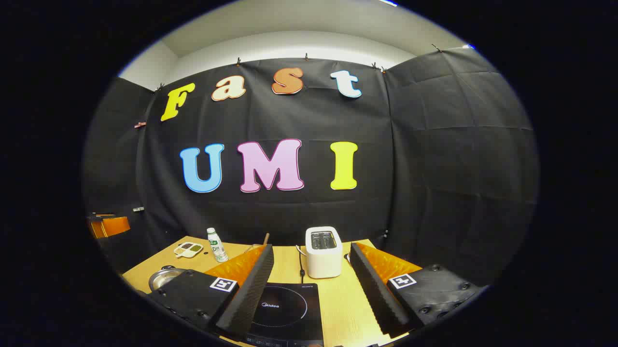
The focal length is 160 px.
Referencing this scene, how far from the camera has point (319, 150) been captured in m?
0.870

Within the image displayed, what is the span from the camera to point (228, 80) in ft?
2.494

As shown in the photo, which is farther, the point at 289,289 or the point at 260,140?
the point at 260,140

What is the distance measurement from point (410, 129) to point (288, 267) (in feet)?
3.599

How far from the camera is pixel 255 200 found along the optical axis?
0.851m

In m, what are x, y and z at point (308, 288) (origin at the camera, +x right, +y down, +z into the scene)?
(-0.003, 0.393, 0.362)

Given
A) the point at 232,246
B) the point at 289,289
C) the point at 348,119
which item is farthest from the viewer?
the point at 348,119

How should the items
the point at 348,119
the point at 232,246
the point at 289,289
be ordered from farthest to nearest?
the point at 348,119 > the point at 232,246 > the point at 289,289

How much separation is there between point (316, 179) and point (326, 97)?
597 millimetres

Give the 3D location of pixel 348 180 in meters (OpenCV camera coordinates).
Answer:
(0.229, 0.018, 0.893)

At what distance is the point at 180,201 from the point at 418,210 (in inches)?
59.45

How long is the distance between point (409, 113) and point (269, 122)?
0.894 meters

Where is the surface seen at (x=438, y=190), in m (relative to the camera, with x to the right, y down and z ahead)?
(0.689, 0.075, 0.612)

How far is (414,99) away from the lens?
705 mm

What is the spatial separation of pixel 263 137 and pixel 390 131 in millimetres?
845

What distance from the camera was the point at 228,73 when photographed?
2.470 feet

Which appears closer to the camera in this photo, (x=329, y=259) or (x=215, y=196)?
(x=329, y=259)

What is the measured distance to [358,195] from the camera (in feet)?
2.970

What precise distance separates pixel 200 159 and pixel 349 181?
0.935 m

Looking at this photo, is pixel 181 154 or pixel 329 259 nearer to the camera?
pixel 329 259

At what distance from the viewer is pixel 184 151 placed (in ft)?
2.446

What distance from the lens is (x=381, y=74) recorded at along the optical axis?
2.993 ft

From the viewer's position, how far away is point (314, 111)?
860 mm
